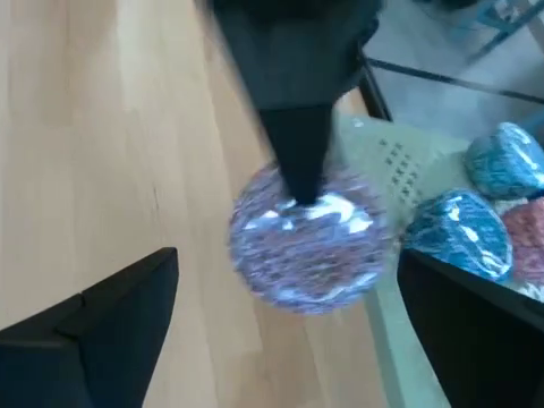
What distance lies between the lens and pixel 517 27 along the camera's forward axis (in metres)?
3.140

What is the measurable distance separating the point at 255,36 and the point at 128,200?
0.231m

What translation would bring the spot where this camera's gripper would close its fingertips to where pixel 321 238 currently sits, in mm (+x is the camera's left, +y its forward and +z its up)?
(-13, 33, 5)

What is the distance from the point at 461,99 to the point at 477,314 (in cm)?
285.7

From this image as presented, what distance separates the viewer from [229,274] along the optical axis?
32.2 cm

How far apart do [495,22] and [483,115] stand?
1035mm

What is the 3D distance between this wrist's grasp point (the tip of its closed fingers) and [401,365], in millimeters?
138

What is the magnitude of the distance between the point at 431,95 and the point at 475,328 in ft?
8.396

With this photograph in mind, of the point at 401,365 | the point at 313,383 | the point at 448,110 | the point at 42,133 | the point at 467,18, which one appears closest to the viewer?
the point at 401,365

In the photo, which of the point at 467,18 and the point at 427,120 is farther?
the point at 467,18

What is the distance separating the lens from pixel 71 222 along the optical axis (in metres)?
0.276

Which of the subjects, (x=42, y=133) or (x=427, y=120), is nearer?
(x=42, y=133)

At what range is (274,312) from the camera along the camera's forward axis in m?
0.330

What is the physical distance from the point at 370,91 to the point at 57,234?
1.447 feet

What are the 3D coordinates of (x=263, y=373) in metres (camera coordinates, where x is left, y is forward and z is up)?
(0.007, 0.303, -0.140)

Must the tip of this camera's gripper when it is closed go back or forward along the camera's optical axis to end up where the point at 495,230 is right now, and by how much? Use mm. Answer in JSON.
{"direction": "forward", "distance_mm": 124}

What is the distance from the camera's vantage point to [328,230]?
142 mm

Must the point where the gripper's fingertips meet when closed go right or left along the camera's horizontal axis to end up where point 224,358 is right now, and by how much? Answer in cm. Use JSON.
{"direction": "left", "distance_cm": 4.4}

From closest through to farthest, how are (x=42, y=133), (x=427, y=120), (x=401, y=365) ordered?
(x=401, y=365), (x=42, y=133), (x=427, y=120)

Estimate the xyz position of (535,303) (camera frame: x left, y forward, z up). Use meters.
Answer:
(-0.051, 0.073, -0.019)

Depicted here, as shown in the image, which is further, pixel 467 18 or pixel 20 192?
pixel 467 18

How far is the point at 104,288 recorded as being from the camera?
0.076 meters

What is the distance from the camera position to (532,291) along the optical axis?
0.953 ft

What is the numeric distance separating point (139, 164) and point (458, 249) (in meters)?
0.257

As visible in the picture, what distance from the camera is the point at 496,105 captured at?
108.40 inches

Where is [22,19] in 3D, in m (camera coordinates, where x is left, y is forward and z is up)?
(0.228, 0.321, 0.168)

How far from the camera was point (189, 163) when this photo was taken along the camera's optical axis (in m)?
0.349
